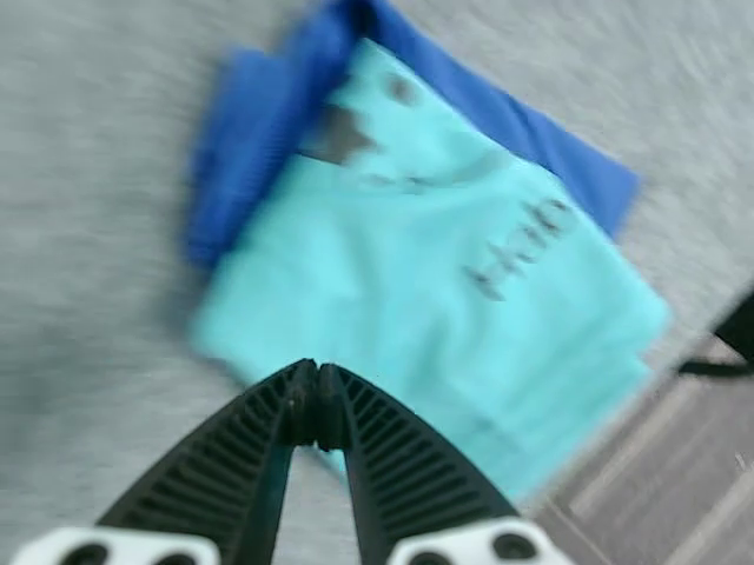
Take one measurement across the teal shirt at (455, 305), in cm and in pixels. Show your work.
Physical size ~ 16.7 cm
Edges: (274, 190), (615, 407)
Apparent size = sqrt((615 - 274)**2 + (407 - 190)**2) = 404 px
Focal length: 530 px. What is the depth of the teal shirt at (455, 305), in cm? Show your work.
Distance = focal length * physical size / apparent size = 530 * 16.7 / 404 = 21.9 cm
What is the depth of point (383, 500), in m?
0.088
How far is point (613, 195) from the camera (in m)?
0.255
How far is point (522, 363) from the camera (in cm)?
21.9
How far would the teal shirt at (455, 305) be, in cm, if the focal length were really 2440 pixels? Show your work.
Distance = focal length * physical size / apparent size = 2440 * 16.7 / 404 = 100.9 cm
